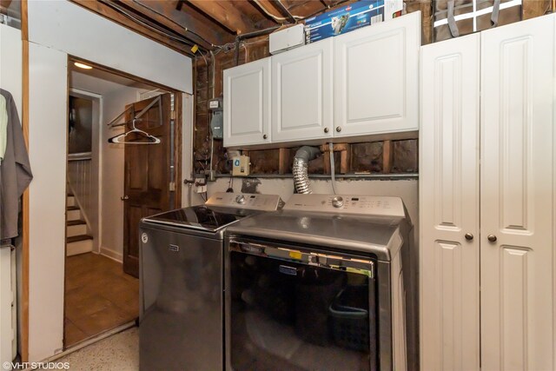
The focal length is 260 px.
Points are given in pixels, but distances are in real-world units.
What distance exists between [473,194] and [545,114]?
1.31 feet

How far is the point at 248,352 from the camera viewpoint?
1.28 metres

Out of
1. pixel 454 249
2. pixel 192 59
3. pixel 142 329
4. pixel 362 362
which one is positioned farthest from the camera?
pixel 192 59

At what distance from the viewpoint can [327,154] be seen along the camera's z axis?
6.15ft

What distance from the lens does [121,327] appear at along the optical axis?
213 centimetres

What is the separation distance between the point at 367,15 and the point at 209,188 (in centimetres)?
189

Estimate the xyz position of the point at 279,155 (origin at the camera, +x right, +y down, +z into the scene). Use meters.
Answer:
(0.01, -0.24, 2.13)

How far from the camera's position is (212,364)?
4.43ft

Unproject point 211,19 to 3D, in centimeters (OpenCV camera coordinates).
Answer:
(-59, -147, 229)

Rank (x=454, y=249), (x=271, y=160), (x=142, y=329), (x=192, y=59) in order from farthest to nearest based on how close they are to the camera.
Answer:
(x=192, y=59) → (x=271, y=160) → (x=142, y=329) → (x=454, y=249)

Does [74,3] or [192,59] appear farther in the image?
[192,59]

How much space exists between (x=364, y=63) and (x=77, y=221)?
4.74 metres

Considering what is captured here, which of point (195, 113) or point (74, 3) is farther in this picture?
point (195, 113)

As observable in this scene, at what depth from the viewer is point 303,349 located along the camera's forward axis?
44.8 inches

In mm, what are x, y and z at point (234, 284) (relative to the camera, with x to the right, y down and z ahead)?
(-215, 495, 1291)

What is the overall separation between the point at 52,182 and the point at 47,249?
1.48ft

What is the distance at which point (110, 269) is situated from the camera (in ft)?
11.1

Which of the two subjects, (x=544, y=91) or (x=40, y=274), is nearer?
(x=544, y=91)

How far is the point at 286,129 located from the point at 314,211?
0.60 metres

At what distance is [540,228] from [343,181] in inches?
39.7

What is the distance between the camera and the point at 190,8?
2.18 metres

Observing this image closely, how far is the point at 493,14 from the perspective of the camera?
4.29 ft

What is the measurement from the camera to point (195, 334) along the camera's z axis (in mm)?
1404
